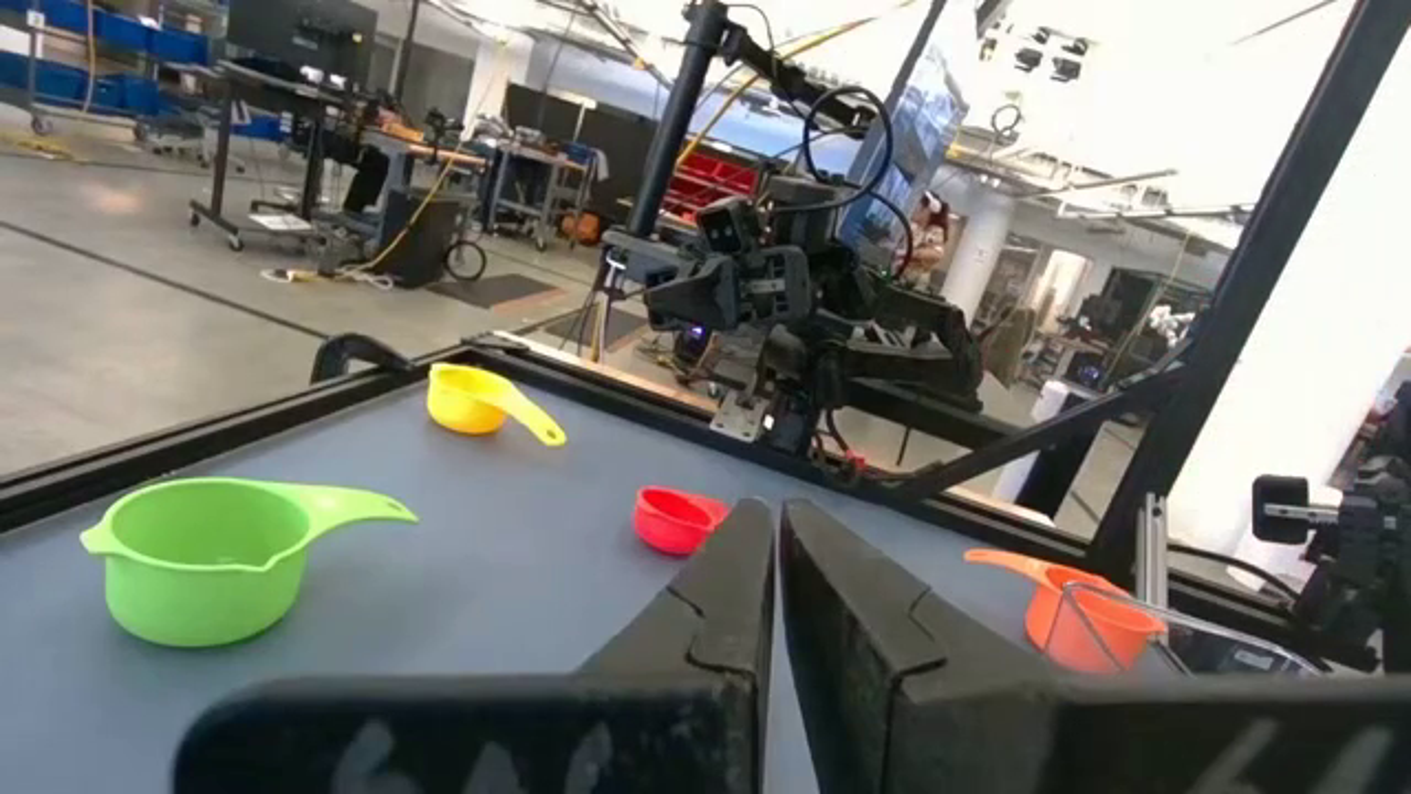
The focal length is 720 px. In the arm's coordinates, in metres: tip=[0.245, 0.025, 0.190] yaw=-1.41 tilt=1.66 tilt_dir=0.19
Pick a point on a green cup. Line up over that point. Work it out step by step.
Green cup: at (199, 541)
Where the gripper would land: below the picture
Offset right in the picture ≈ -0.216 m
Offset up in the picture ≈ 0.215 m
Picture right, in the arm's axes = (cos(yaw), sin(yaw)) = (cos(-1.41), sin(-1.41)) = (0.160, -0.987)
Picture up, in the arm's axes = (-sin(yaw), cos(yaw)) = (0.987, 0.160)
Move = offset right * picture right + offset up * picture up = -0.216 * (0.160, -0.987) + 0.215 * (0.987, 0.160) = (0.178, 0.248) m
New position = tip + move = (0.245, 0.025) + (0.178, 0.248) = (0.423, 0.273) m
Length of the move = sqrt(0.178^2 + 0.248^2) = 0.305 m
Lined up to begin with (within 0.02 m)? 0.305 >= 0.02, so no
